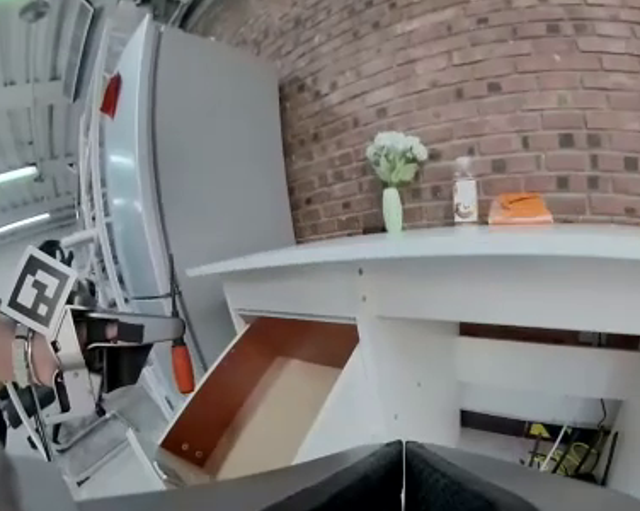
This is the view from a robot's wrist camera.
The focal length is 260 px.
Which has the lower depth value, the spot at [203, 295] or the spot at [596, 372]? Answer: The spot at [596, 372]
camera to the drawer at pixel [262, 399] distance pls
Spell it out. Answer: Forty-six centimetres
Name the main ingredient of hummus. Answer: Chickpeas
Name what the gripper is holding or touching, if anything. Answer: A screwdriver-like tool with an orange-and-black handle
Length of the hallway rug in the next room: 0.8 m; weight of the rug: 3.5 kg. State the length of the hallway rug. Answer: The hallway rug is 0.8 m long.
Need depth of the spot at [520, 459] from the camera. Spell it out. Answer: Forty-seven centimetres
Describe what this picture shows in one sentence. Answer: A white desk with an open, empty-looking drawer stands against a brick wall, with a vase of white flowers, a bottle and an orange item on top, and a robotic gripper with a square black-and-white marker at the left.
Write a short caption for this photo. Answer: White desk with an open drawer
